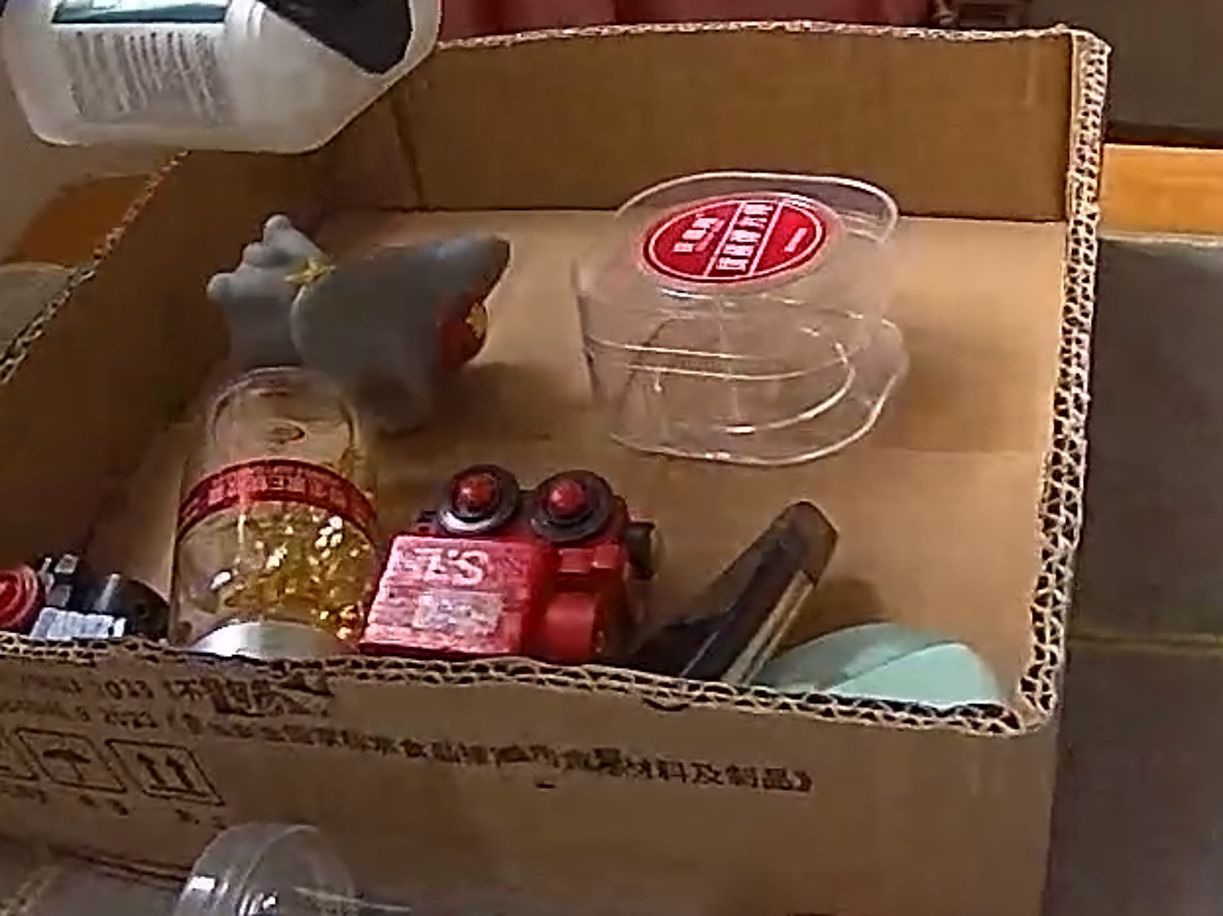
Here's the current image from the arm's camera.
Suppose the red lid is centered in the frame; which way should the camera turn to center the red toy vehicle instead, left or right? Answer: left
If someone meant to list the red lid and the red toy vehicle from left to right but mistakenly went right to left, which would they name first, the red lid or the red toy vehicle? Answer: the red lid
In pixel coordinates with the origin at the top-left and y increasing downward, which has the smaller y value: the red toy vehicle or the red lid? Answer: the red lid
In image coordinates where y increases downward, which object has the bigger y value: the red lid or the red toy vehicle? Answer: the red toy vehicle
